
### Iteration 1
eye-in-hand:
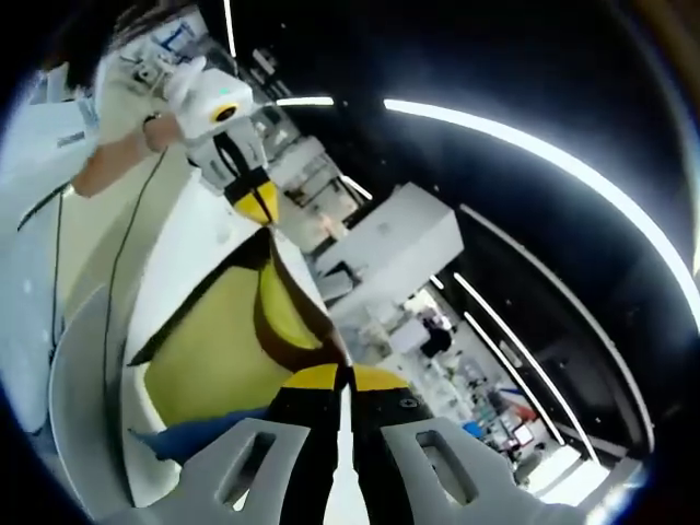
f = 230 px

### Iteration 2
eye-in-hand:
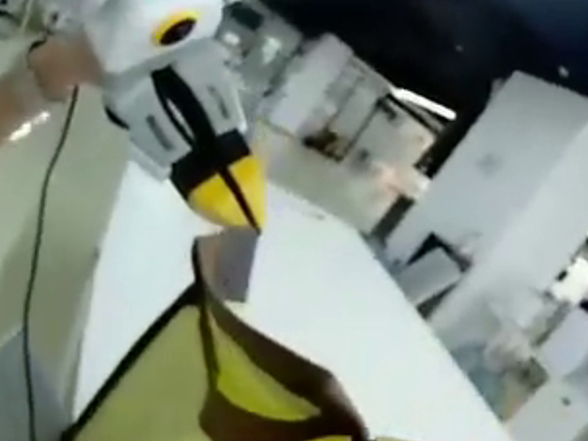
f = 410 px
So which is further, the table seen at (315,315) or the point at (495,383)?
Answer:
point at (495,383)
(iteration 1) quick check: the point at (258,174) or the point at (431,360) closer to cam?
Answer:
point at (258,174)
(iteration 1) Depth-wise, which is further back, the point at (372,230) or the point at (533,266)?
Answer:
point at (372,230)
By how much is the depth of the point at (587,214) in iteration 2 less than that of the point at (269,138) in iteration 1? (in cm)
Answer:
245
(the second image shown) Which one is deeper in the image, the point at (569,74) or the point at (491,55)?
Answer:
point at (491,55)
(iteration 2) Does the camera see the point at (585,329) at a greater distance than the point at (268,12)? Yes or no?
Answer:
no
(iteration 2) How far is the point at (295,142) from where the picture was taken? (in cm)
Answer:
609
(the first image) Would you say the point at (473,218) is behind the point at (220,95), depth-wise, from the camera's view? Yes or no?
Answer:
yes
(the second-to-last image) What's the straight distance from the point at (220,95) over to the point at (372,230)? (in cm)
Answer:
345
